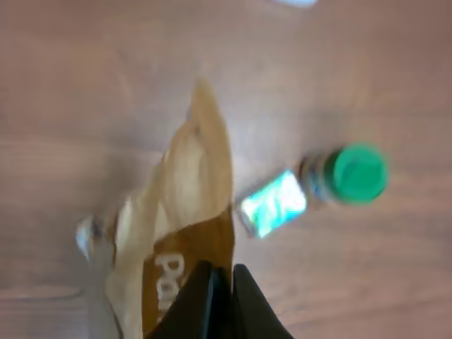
Please work out how wide the green cap near (356, 170) is. (Unit: centimetres) Reply in plain English. Maybe 6.7 cm.
